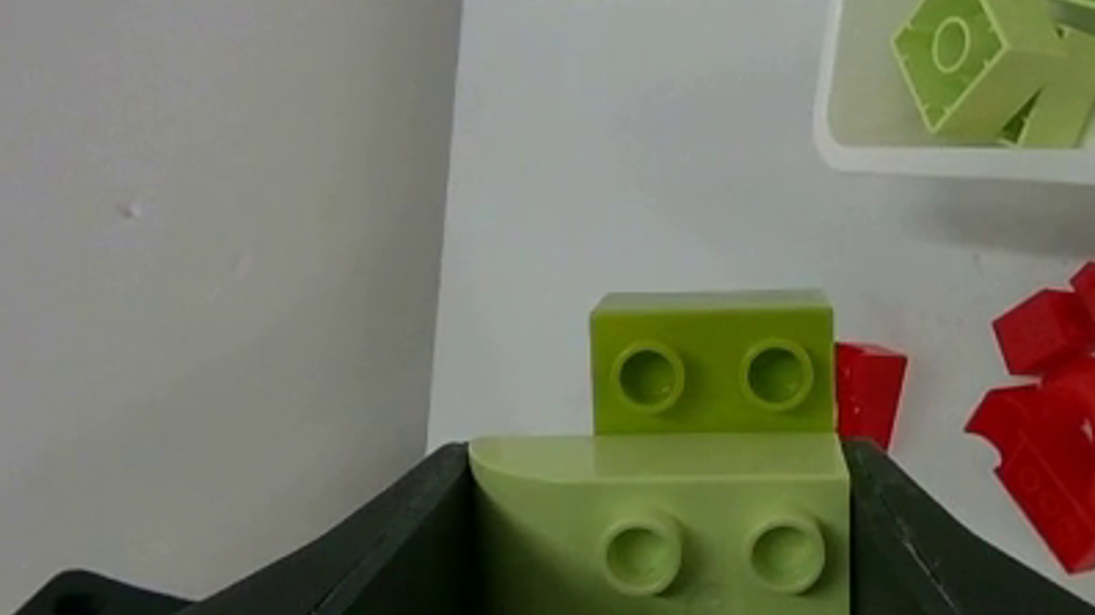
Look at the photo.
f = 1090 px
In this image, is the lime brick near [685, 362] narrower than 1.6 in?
Yes
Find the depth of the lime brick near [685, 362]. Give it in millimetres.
138
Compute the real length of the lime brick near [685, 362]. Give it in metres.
0.031
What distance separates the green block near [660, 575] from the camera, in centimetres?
12.2
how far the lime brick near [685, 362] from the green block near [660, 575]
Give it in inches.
1.1
